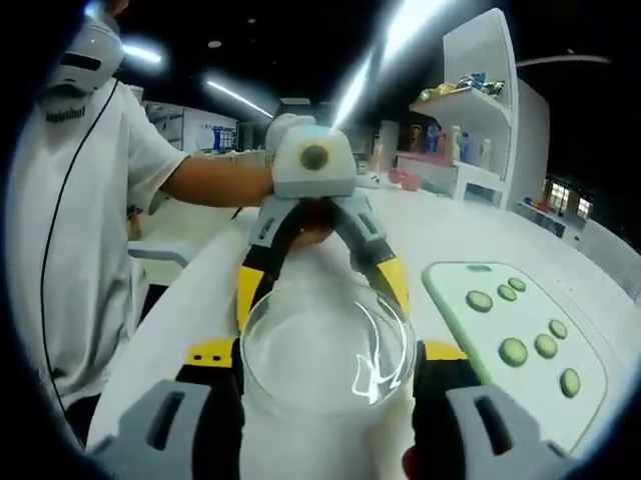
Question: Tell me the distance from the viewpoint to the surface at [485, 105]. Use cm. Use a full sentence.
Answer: Seen from the camera, the surface at [485, 105] lies at a depth of 63.9 centimetres.

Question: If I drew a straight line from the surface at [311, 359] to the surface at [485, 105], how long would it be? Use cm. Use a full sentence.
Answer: Going straight from the surface at [311, 359] to the surface at [485, 105] covers 114.8 centimetres.

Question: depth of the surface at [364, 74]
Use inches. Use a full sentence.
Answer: The surface at [364, 74] is at a depth of 137.0 inches.

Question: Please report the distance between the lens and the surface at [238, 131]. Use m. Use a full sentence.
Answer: Measured from the camera, the surface at [238, 131] is 5.749 metres away.

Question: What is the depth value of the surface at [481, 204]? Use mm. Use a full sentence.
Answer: The surface at [481, 204] lies at roughly 788 millimetres from the camera.

